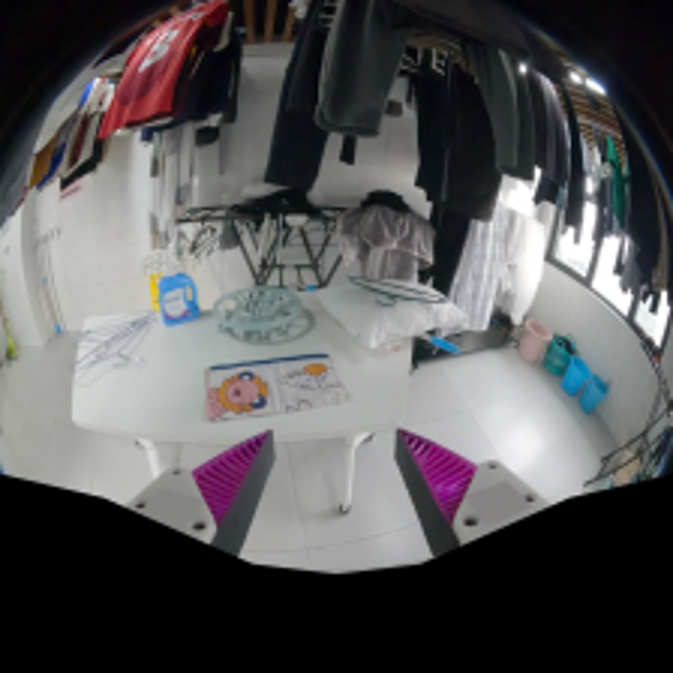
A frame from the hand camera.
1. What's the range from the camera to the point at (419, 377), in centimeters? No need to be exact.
approximately 202 cm
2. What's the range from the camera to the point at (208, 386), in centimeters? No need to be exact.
approximately 62 cm
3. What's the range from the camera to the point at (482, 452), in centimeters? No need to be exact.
approximately 140 cm
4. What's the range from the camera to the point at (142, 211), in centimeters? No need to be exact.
approximately 141 cm
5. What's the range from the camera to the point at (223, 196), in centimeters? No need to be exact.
approximately 155 cm
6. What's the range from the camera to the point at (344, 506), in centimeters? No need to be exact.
approximately 104 cm
